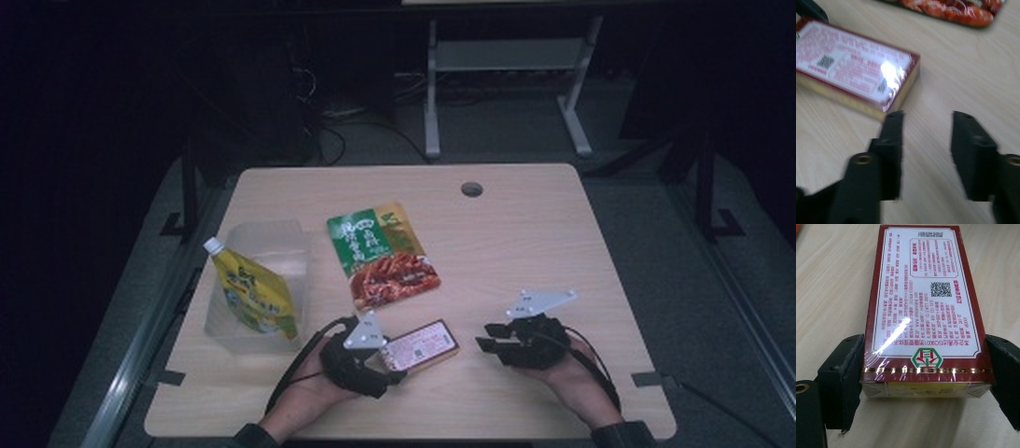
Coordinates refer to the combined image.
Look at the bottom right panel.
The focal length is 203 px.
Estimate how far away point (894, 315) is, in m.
0.089
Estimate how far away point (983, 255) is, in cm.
16.9
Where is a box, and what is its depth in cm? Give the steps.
Position in the image: (923, 303)
Edges: (868, 311), (979, 310)
Span in the image = √((979 − 868)² + (311 − 310)²) = 111 px
Real span ≈ 4.9 cm
Distance from the camera = focal length × real span / span in the image = 203 × 4.9 / 111 = 9.0 cm
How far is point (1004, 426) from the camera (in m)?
0.112
